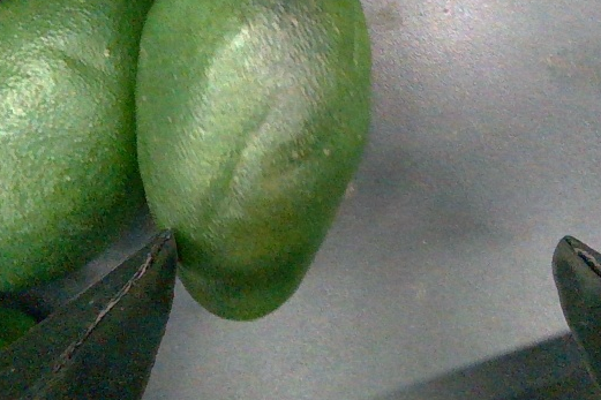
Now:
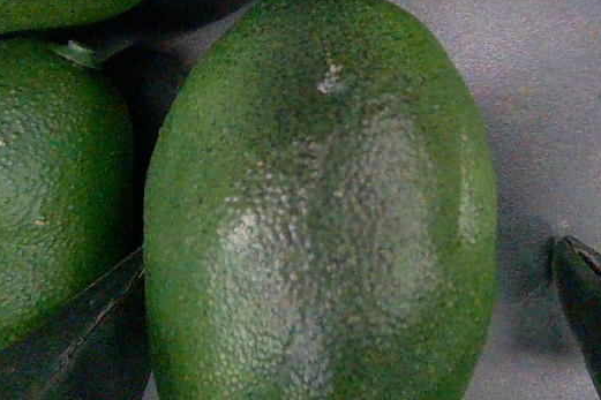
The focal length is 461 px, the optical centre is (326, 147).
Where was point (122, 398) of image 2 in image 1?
on the gripper
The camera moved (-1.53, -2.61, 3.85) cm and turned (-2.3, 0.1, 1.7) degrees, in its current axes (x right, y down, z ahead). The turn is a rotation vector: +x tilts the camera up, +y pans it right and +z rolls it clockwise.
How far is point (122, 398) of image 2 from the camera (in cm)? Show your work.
In image 1: it moves with the camera, so can't triangulate
Depth by eye ≈ 7.8 cm
